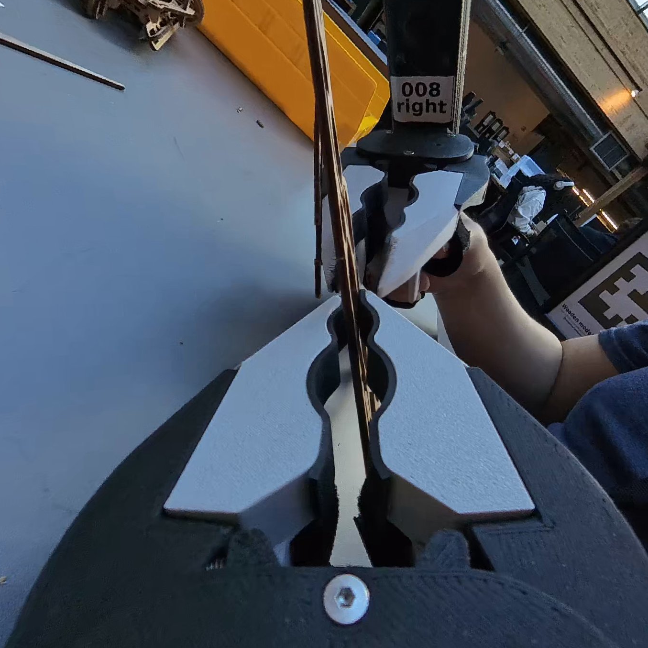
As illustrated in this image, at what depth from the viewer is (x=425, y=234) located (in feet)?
0.557

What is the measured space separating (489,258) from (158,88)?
0.996 ft

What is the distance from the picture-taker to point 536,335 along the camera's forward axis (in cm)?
37.2

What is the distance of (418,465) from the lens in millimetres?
70

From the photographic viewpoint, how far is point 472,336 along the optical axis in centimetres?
36.8

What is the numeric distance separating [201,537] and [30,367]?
108 mm

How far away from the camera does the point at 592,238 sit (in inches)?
87.51

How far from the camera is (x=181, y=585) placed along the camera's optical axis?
53mm

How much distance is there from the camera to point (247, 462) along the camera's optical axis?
7.4cm

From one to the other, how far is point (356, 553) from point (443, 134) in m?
0.247

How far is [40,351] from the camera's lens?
0.142m

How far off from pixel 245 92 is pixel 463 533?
505 millimetres

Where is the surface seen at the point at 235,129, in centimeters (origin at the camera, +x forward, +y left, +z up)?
(36.9, 7.8, 17.9)

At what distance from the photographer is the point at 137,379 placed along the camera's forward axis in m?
0.156

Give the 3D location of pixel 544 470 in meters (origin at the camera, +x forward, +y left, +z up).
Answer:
(0.066, -0.041, -0.027)

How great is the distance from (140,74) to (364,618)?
381 mm

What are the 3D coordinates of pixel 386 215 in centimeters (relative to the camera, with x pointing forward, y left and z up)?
(23.4, -4.0, 6.6)

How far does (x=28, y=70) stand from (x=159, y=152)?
0.071 metres
